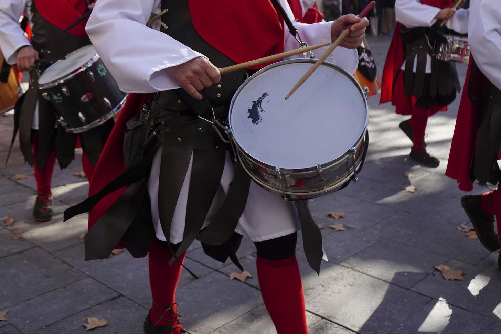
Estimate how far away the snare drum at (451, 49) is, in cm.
437.5
